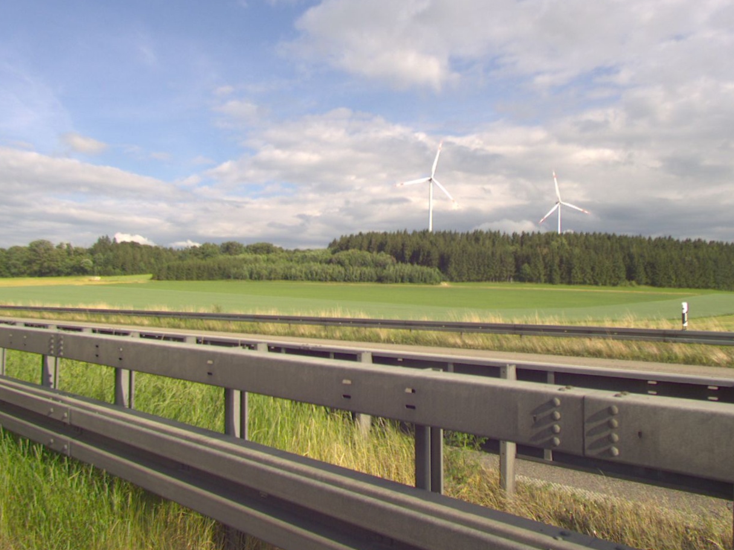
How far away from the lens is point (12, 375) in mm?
6135

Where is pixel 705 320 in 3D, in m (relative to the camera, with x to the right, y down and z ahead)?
(8.45, 1.09, 14.93)

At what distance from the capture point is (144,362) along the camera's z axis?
1466cm

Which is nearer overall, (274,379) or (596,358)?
(274,379)

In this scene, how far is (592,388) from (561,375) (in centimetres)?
168

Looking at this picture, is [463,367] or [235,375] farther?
[463,367]

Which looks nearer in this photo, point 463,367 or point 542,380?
point 542,380

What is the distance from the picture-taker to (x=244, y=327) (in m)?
26.1

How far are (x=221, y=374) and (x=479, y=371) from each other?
5.25 meters

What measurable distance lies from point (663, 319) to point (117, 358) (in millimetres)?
13977

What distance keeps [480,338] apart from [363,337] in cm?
454

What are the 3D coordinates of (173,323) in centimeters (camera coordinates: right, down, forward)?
(-924, 225, 2880)

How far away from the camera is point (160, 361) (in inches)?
574

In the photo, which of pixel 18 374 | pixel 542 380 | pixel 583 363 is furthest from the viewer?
pixel 583 363

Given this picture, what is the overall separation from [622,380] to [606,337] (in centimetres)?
472

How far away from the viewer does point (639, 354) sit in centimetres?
1461

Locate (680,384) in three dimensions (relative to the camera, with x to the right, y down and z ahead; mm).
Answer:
(5419, 1833, 10374)

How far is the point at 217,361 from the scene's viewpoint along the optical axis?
612 centimetres

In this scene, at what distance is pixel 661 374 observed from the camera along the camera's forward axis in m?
11.6

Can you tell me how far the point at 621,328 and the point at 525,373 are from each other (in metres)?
6.19

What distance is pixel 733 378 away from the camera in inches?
430

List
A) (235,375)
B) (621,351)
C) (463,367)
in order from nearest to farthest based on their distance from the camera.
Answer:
1. (235,375)
2. (463,367)
3. (621,351)

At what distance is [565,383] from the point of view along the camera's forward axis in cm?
1065
